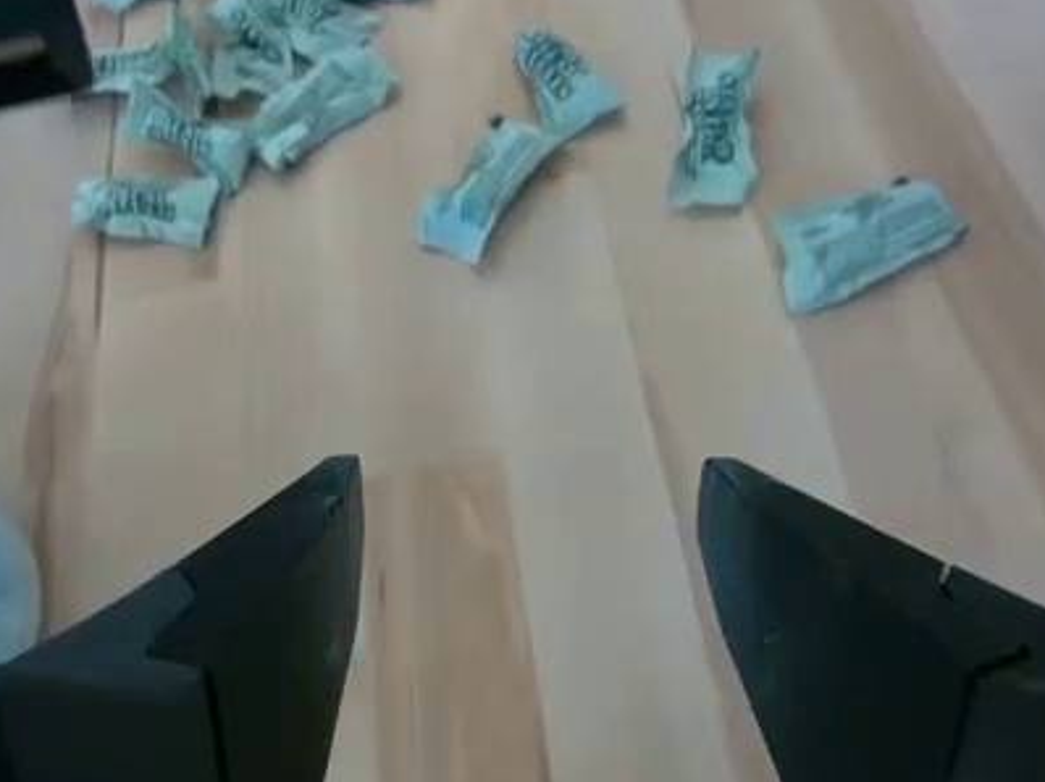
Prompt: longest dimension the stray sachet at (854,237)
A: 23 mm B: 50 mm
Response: B

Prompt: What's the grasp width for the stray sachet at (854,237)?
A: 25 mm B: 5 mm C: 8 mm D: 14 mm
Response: A

